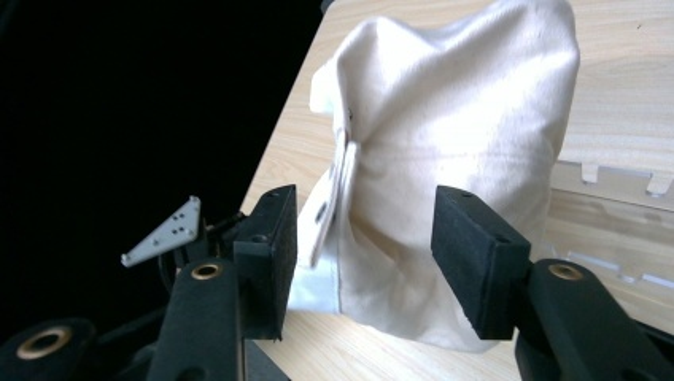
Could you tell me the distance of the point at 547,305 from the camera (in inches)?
2.37

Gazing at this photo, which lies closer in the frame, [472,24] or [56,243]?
[472,24]

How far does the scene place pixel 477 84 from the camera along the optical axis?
153 mm

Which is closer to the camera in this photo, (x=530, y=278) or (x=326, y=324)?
(x=530, y=278)

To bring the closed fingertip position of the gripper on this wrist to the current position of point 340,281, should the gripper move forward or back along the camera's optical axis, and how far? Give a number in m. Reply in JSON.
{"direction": "forward", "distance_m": 0.042}

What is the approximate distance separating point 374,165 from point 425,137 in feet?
0.089

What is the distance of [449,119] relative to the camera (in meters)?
0.157

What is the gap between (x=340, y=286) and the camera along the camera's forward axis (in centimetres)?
15.6

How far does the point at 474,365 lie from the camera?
0.311 meters

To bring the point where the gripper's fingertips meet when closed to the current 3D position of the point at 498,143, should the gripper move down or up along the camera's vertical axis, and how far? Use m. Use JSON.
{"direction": "up", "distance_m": 0.026}

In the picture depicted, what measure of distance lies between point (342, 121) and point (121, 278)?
1163mm

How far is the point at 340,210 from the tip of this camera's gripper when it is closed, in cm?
1.6

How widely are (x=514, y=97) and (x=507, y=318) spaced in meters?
0.105

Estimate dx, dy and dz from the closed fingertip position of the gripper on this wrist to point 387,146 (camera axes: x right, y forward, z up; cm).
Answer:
(1.5, 5.1, 2.7)

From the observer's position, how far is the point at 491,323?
2.96 inches

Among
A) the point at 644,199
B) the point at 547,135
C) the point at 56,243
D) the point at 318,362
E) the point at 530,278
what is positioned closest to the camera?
the point at 530,278

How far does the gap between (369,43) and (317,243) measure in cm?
9.3

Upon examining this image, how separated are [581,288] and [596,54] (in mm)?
365

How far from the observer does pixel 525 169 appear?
0.470ft

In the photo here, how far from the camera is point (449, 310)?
0.614 feet

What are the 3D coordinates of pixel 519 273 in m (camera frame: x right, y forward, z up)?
(0.038, 0.071, -0.017)

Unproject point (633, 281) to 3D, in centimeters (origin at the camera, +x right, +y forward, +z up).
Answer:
(22.5, 25.9, -7.0)

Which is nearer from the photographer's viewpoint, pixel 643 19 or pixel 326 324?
pixel 643 19

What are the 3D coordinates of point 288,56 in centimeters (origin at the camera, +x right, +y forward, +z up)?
(-16.5, 118.8, 46.1)

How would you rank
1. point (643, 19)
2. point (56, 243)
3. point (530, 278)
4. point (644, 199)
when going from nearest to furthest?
point (530, 278) → point (644, 199) → point (643, 19) → point (56, 243)

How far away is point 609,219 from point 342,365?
0.302 m

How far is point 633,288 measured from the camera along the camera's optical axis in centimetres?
25.9
